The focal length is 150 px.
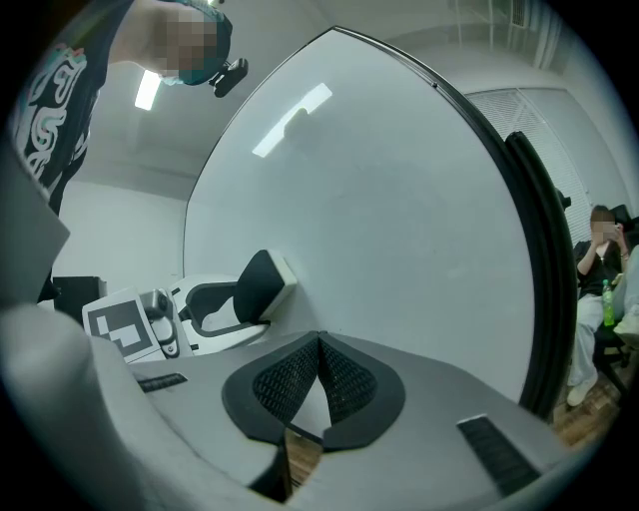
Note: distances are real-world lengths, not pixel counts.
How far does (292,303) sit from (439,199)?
174mm

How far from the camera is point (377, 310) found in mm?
114

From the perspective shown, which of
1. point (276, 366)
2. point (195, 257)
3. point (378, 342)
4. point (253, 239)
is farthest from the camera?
point (195, 257)

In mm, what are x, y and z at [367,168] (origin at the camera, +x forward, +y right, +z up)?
(123, 44, 78)

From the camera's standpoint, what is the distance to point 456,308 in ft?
0.264

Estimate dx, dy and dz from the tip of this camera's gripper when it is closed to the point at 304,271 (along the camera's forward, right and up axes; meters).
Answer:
(0.053, -0.010, 0.034)

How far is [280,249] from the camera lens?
0.184m

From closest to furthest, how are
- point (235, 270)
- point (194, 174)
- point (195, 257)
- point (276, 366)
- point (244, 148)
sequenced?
point (276, 366), point (235, 270), point (244, 148), point (195, 257), point (194, 174)

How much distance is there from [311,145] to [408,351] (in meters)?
0.237

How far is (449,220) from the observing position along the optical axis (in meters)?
0.086

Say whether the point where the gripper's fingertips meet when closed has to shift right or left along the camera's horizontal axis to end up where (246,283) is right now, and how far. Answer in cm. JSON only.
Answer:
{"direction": "left", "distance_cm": 7.9}

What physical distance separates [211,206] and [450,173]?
0.525 metres

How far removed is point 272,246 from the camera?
0.632 feet

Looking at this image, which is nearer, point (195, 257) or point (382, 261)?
point (382, 261)

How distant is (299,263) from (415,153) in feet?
0.504

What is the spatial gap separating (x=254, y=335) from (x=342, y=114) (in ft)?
0.920

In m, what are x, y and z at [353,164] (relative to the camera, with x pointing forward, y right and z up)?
(0.131, 0.033, 0.087)

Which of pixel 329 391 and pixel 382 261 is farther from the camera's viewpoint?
pixel 382 261

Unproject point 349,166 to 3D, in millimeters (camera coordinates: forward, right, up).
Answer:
(133, 29, 86)

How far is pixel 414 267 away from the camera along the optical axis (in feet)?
0.328

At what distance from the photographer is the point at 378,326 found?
0.112m

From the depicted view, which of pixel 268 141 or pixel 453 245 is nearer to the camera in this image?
pixel 453 245

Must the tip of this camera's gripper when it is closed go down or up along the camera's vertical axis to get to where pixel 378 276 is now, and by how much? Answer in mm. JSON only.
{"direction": "up", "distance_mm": 35}

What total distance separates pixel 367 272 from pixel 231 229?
0.273 meters

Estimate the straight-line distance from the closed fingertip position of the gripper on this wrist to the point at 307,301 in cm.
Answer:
5.0

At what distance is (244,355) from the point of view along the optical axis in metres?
0.065

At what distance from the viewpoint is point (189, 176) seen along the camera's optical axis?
5.555 feet
